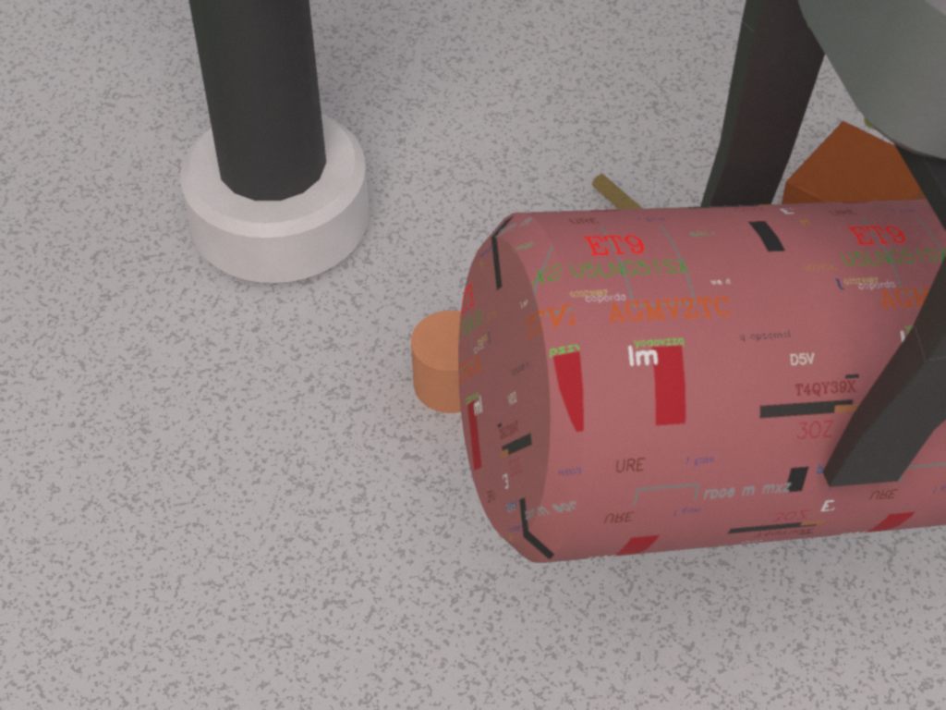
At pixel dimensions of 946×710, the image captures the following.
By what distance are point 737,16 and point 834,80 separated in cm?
6.0

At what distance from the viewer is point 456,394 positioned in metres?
0.63

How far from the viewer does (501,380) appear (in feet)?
1.37

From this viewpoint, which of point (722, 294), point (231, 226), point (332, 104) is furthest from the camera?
point (332, 104)

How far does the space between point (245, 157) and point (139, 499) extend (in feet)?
0.45

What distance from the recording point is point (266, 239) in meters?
0.66

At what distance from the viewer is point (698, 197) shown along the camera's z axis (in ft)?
2.33

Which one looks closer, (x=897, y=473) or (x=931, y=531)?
(x=897, y=473)

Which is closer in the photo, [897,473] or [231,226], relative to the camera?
[897,473]

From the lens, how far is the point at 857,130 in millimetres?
683

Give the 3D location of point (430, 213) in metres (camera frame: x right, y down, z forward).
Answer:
(-0.018, -0.060, 0.705)

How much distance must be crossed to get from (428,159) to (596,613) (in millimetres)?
235

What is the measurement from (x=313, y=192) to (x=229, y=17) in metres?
0.10

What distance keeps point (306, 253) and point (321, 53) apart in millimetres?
143

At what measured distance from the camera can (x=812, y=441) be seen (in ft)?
1.31

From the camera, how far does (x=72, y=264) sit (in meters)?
0.69

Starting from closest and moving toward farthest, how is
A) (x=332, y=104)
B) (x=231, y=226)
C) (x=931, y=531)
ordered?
(x=931, y=531), (x=231, y=226), (x=332, y=104)

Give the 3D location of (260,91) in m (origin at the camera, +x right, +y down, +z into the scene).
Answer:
(-0.079, -0.098, 0.616)

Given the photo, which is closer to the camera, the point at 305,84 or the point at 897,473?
the point at 897,473

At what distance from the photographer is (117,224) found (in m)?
0.70

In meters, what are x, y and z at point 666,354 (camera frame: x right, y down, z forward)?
(0.045, 0.000, 0.385)

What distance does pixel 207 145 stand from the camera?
0.68 m

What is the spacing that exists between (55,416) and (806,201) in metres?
0.31
